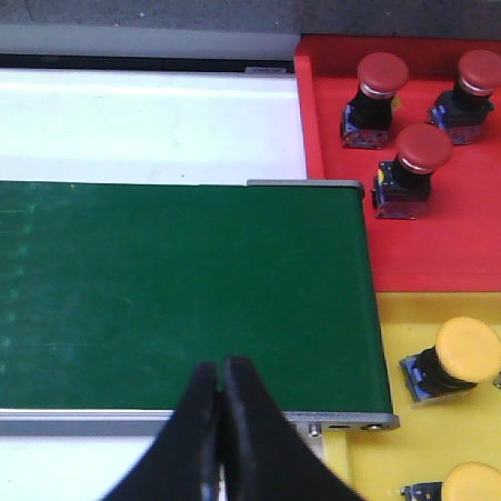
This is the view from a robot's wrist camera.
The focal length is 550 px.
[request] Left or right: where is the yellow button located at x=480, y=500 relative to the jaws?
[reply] right
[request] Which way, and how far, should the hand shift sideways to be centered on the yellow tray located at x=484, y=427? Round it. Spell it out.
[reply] right: seventeen centimetres
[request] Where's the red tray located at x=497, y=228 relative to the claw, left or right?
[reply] right
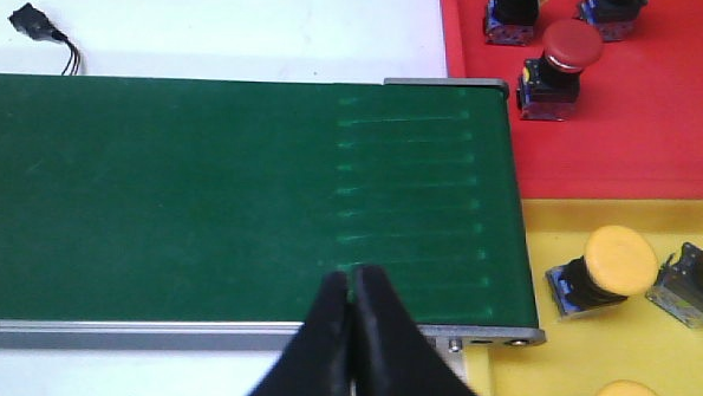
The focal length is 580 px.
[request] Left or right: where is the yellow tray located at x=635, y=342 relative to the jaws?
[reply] right
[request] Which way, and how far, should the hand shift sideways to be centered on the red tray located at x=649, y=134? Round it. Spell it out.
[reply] right: twenty-one centimetres
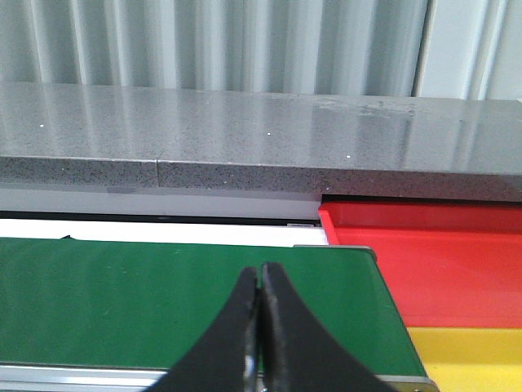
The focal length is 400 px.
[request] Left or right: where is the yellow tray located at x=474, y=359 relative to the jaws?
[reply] right
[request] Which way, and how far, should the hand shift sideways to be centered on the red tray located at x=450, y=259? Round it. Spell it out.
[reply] right: twenty-three centimetres
